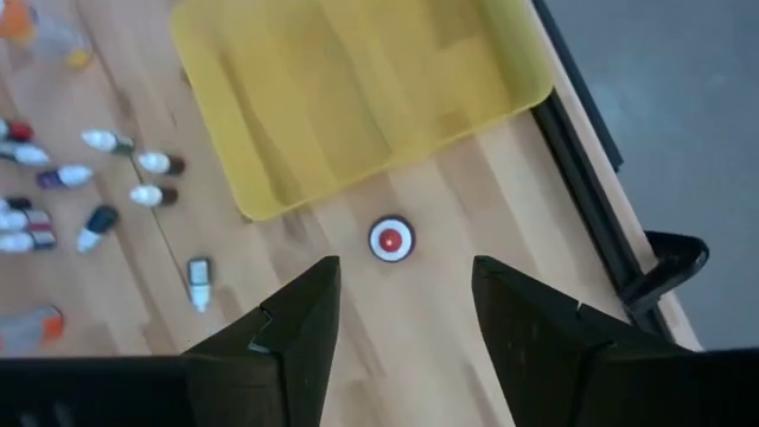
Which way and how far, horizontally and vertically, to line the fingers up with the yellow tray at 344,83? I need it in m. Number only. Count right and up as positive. (-0.04, 0.04)
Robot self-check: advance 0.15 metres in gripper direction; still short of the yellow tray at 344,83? yes
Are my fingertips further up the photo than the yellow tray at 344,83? no
